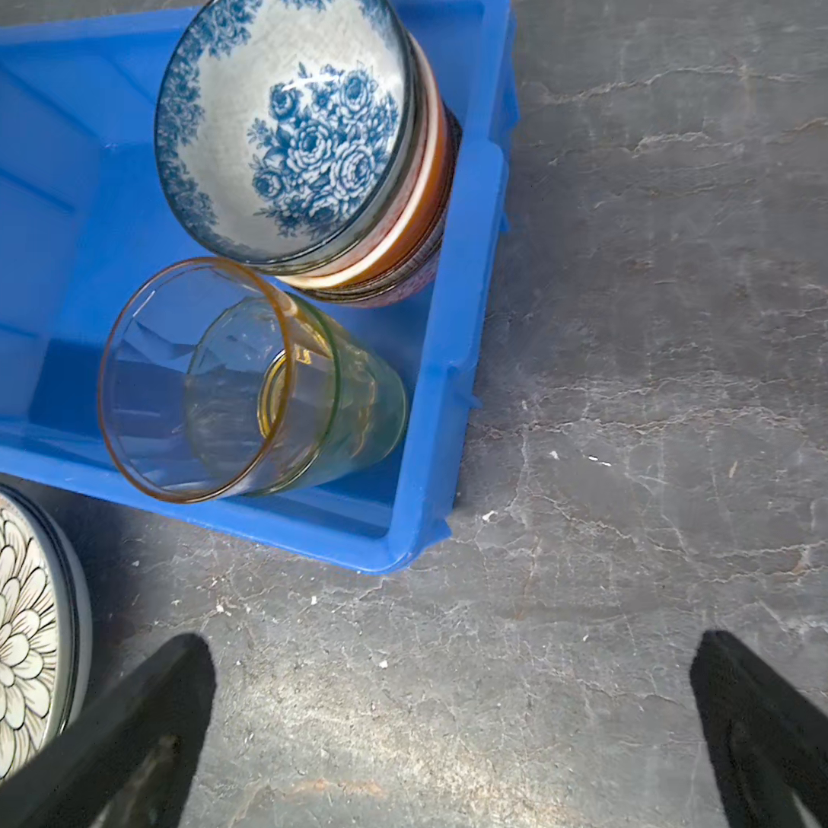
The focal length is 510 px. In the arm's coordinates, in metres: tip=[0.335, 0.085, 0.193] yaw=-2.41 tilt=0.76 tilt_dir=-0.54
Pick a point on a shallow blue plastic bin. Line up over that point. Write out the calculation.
Shallow blue plastic bin: pixel (36, 225)
Going straight down, the gripper lands at: (542, 574)
Offset right in the image ≈ -0.350 m
Offset up in the image ≈ 0.220 m
Image right, in the arm's axes = (cos(yaw), sin(yaw)) = (cos(-2.41), sin(-2.41)) = (-0.744, -0.668)
Image up, in the arm's axes = (-sin(yaw), cos(yaw)) = (0.668, -0.744)
Move = offset right · image right + offset up · image up = -0.350 · (-0.744, -0.668) + 0.220 · (0.668, -0.744) = (0.407, 0.070) m
New position = tip + move = (0.335, 0.085) + (0.407, 0.070) = (0.742, 0.155) m
Length of the move = √(0.407² + 0.070²) = 0.413 m
Lined up before moving (within 0.02 m)? 0.413 ≥ 0.02, so no
